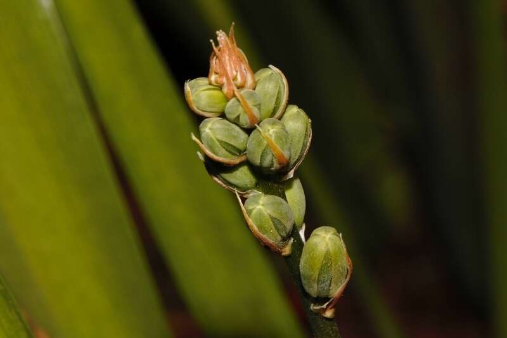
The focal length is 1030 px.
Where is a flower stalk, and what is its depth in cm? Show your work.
Pixel: (268, 172)
Edges: (212, 43), (339, 335)
Size in the image = √((339 − 212)² + (335 − 43)²) = 318 px
Real size ≈ 5.3 cm
Depth = focal length × real size / size in the image = 1030 × 5.3 / 318 = 17.2 cm
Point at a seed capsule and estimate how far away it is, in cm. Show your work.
Pixel: (325, 267)
Edges: (324, 226), (325, 316)
Size in the image = √((325 − 324)² + (316 − 226)²) = 90 px
Real size ≈ 1.5 cm
Depth = focal length × real size / size in the image = 1030 × 1.5 / 90 = 17.2 cm
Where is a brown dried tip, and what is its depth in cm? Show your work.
Pixel: (229, 65)
Edges: (220, 30), (233, 95)
Size in the image = √((233 − 220)² + (95 − 30)²) = 66 px
Real size ≈ 1.1 cm
Depth = focal length × real size / size in the image = 1030 × 1.1 / 66 = 17.2 cm
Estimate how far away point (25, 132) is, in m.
0.212
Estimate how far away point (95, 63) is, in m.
0.221
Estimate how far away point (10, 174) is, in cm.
21.5
